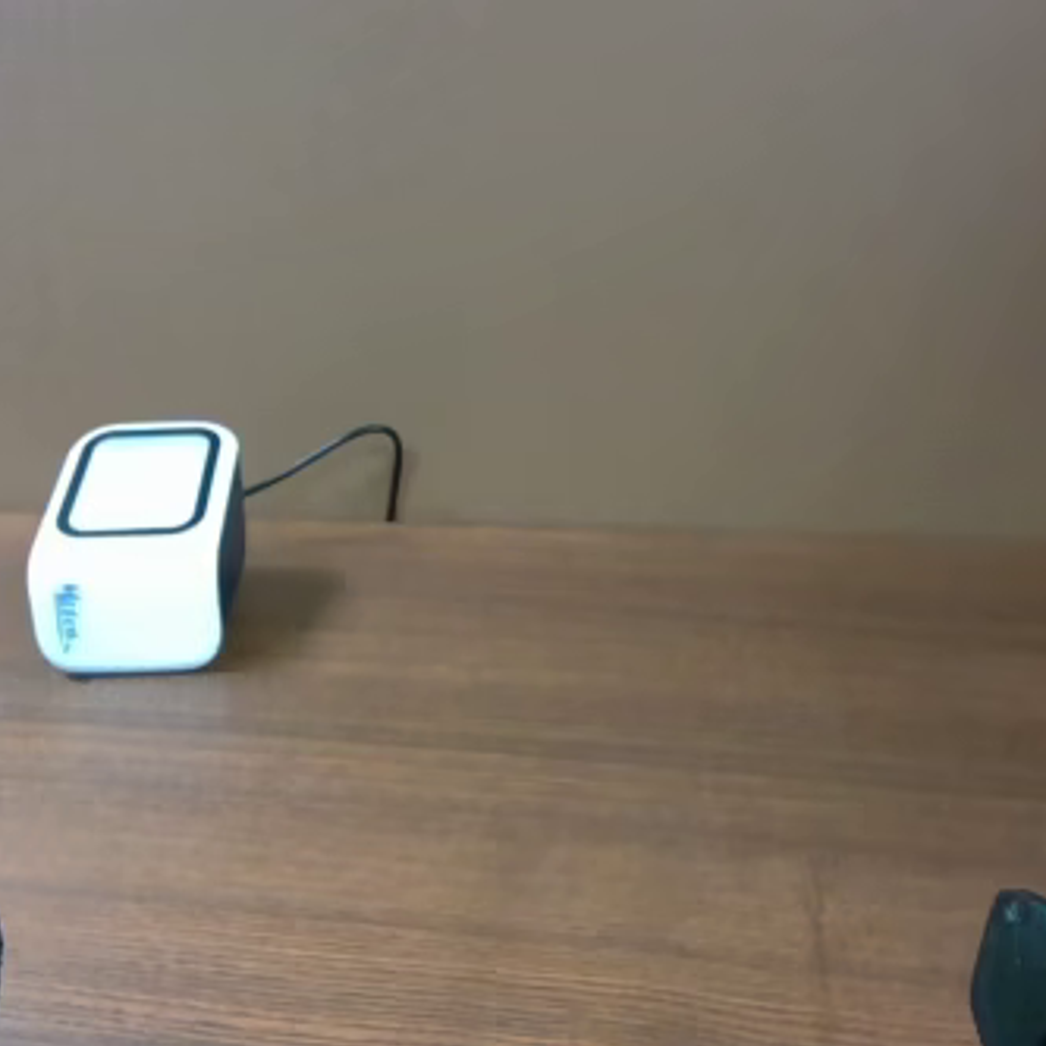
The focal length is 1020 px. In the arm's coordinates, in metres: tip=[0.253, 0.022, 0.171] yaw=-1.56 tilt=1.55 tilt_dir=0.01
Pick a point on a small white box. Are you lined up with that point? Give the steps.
Small white box: at (136, 554)
Going straight down, the gripper lands: below the picture
Offset right in the picture: about -0.168 m
Offset up in the picture: about 0.354 m
Picture right, in the arm's axes = (cos(yaw), sin(yaw)) = (cos(-1.56), sin(-1.56)) = (0.011, -1.000)
Picture up, in the arm's axes = (-sin(yaw), cos(yaw)) = (1.000, 0.011)
Move = offset right * picture right + offset up * picture up = -0.168 * (0.011, -1.000) + 0.354 * (1.000, 0.011) = (0.352, 0.172) m
Goal = tip + move = (0.253, 0.022) + (0.352, 0.172) = (0.605, 0.194) m
Distance to move = sqrt(0.352^2 + 0.172^2) = 0.392 m
Lined up (within 0.02 m)? 0.392 >= 0.02, so no
